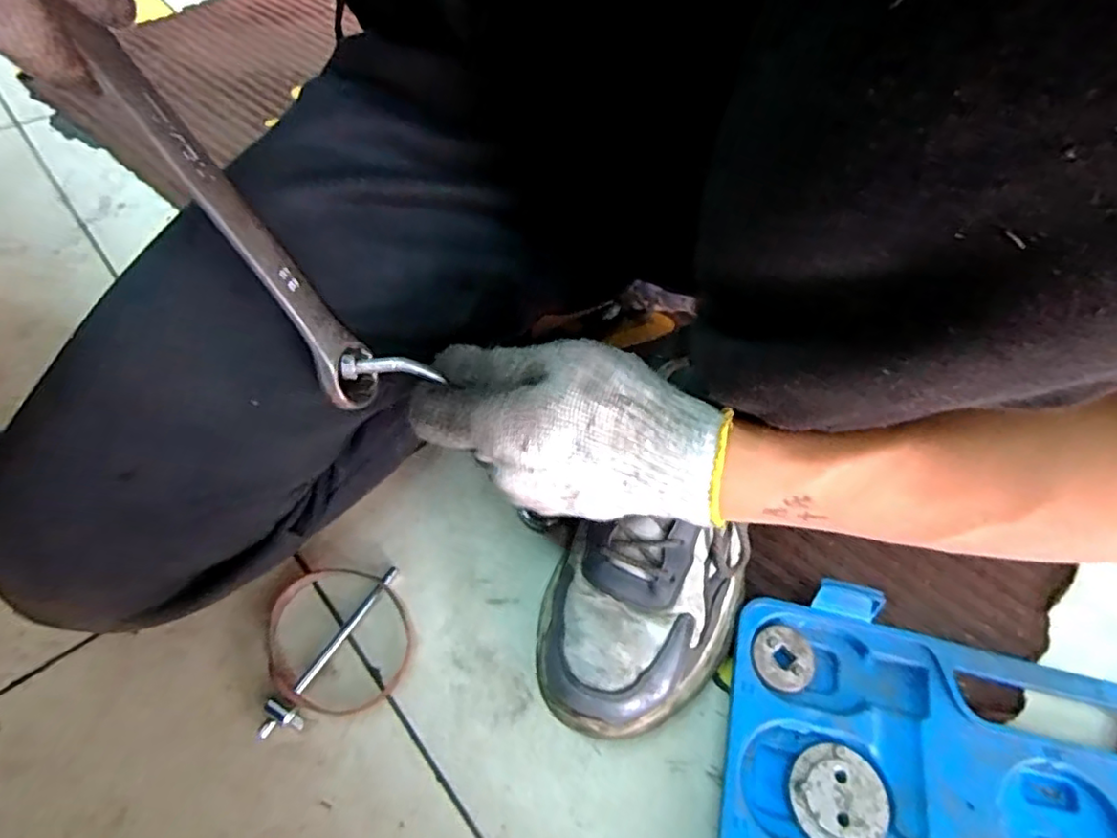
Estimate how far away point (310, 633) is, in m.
0.37
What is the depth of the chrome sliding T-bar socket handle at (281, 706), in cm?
36.7
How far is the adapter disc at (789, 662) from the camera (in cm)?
36.1
